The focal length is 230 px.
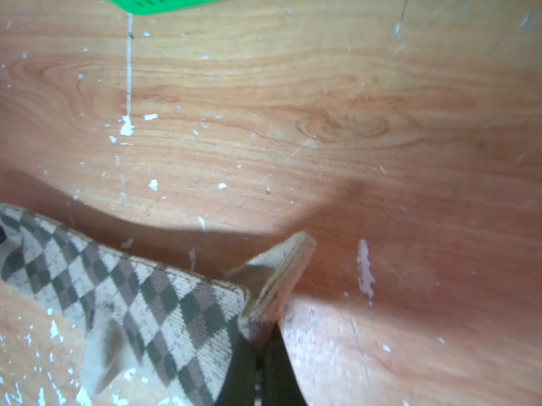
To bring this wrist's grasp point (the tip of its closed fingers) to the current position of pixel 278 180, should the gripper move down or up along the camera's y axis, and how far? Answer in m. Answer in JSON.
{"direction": "up", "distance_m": 0.061}

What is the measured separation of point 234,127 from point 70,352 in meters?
0.20

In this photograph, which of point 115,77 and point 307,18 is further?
point 115,77

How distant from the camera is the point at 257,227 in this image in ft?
0.44

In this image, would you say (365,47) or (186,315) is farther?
(186,315)

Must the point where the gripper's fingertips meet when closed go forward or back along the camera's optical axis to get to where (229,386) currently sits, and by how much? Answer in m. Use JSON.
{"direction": "back", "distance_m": 0.034}

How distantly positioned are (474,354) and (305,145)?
0.12 m

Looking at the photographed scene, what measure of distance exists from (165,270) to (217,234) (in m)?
0.04

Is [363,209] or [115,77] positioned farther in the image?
[115,77]

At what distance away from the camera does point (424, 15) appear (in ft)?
0.37

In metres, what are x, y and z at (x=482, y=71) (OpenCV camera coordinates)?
(0.098, -0.057, 0.109)

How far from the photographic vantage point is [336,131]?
0.12 m

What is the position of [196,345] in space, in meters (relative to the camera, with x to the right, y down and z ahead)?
(-0.046, 0.081, 0.139)

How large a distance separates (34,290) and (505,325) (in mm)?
307

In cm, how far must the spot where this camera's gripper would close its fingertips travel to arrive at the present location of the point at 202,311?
5.7

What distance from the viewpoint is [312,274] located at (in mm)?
129

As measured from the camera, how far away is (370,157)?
121 mm

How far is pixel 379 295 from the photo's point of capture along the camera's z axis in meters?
0.12

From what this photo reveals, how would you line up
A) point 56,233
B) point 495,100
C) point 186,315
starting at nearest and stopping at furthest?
point 495,100
point 186,315
point 56,233

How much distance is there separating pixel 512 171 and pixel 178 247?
17.9 cm

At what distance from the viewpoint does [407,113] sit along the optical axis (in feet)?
0.38

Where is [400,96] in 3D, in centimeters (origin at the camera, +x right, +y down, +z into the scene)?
(6.5, -5.0, 11.7)

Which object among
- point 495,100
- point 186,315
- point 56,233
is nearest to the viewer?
point 495,100

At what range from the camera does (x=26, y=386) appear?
7.17 inches

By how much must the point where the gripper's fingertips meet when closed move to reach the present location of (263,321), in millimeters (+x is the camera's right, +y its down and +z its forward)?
(1, -10, -15)

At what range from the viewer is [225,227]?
0.457 ft

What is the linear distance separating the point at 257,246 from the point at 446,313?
0.10m
